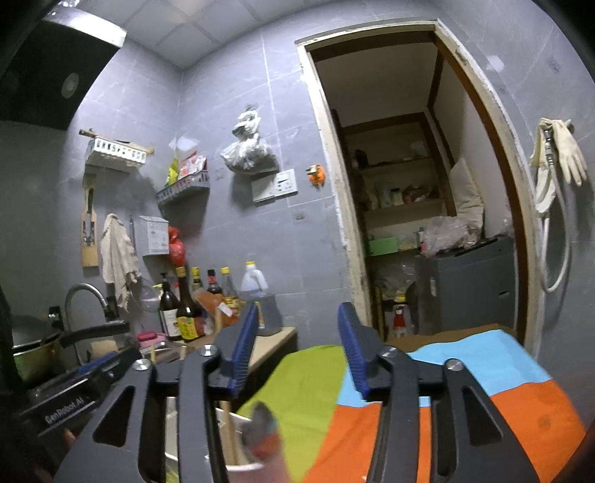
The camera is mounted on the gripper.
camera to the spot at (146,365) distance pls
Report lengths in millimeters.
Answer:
Approx. 63 mm
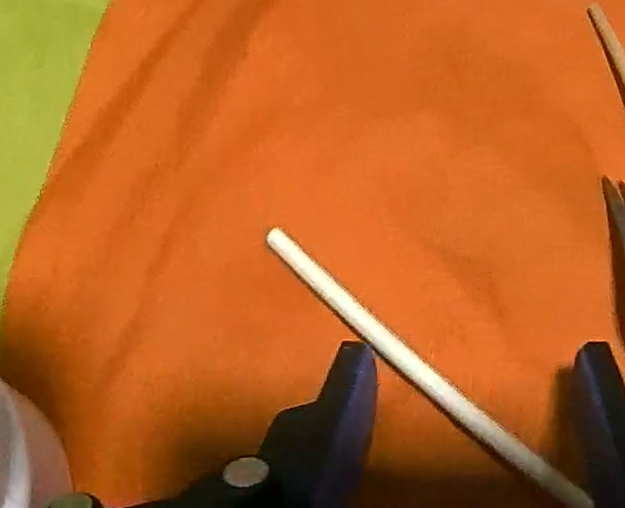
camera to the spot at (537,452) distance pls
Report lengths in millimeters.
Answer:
Approx. 116 mm
